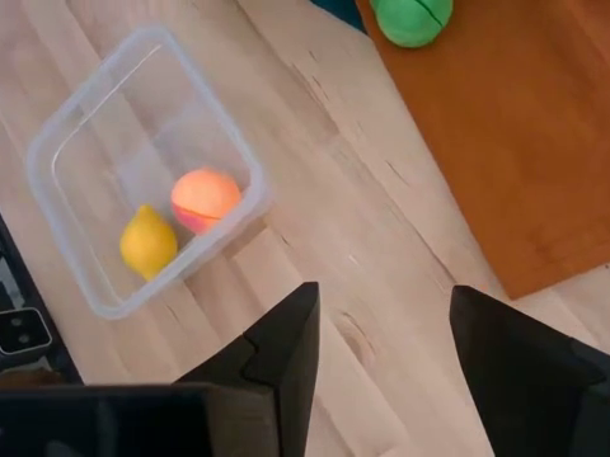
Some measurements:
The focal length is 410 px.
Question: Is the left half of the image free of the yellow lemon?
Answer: no

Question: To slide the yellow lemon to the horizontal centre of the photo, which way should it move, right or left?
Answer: right

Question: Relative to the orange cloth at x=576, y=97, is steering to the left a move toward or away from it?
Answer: away from

